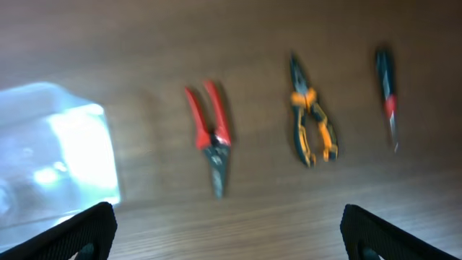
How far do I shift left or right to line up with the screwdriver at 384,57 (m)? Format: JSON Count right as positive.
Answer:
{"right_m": 0.221}
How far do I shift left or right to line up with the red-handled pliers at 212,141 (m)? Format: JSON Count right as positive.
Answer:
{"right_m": -0.025}
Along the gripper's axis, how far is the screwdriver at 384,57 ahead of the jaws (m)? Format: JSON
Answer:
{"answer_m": 0.275}
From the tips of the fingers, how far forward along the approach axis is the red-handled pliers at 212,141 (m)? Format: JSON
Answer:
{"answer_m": 0.230}
